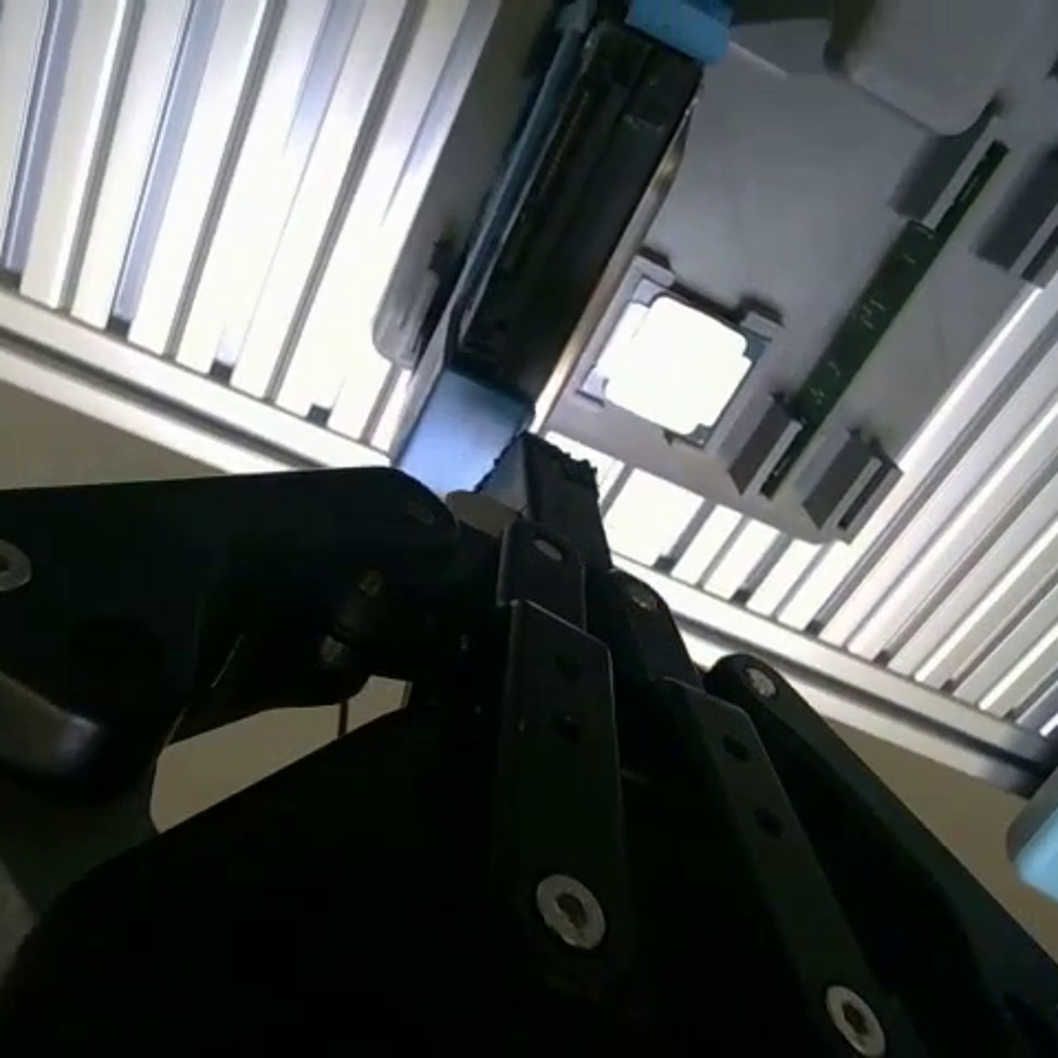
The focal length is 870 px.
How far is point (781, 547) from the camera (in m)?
0.376
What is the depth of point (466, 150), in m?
0.293
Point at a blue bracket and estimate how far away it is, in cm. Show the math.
Position in the image: (708, 31)
Opposite edges: (642, 31), (728, 31)
Apparent span = 728 - 642 = 86 px
Real span ~ 1.4 cm
Depth = focal length * real span / apparent span = 870 * 1.4 / 86 = 14.2 cm
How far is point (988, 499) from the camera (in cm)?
36.5
